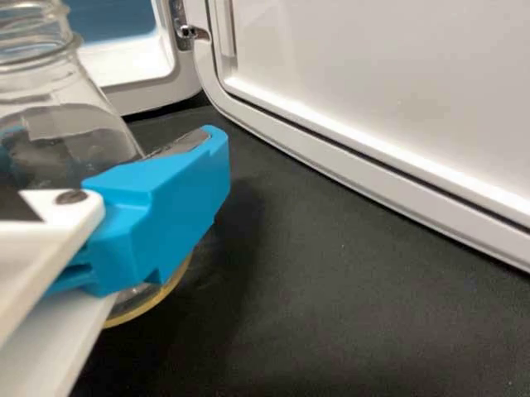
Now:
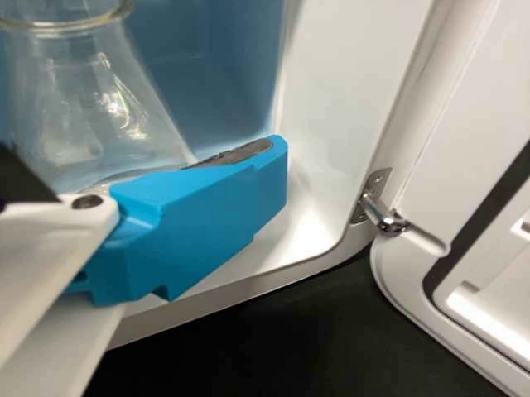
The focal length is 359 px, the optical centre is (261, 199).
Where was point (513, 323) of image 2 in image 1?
[254, 80]
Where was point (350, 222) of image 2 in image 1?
[177, 47]
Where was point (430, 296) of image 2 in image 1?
[220, 83]
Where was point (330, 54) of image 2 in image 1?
out of view
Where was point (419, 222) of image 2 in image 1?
[195, 22]
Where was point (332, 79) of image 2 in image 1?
out of view
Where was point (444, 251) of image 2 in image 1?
[209, 38]
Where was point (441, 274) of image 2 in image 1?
[215, 58]
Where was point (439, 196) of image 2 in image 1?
out of view
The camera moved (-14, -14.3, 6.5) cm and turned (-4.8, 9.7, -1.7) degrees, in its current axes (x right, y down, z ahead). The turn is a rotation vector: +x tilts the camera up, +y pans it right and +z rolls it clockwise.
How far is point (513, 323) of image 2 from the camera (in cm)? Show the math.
Same point in image 1: (254, 80)
Lens distortion: small
Corrected for the turn = (254, 80) rotated by (4.8, -9.7, 1.7) degrees = (195, 42)
Parallax in x = 195 - 513 = -318 px
Pixels from centre = 195 - 261 = -66 px
Depth = (focal length × move right - pixels from centre × move ahead) / parallax = (359 × (-14) - (-66) × 6.5) / (-318) = (-5026 - (-429)) / (-318) = -4597 / (-318) = 14.5 cm
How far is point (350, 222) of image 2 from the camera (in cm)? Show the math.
Same point in image 1: (177, 47)
Lens distortion: small
Corrected for the turn = (177, 47) rotated by (4.8, -9.7, 1.7) degrees = (110, -4)
Parallax in x = 110 - 350 = -240 px
Pixels from centre = 110 - 261 = -151 px
Depth = (focal length × move right - pixels from centre × move ahead) / parallax = (359 × (-14) - (-151) × 6.5) / (-240) = (-5026 - (-981.5)) / (-240) = -4044.5 / (-240) = 16.9 cm
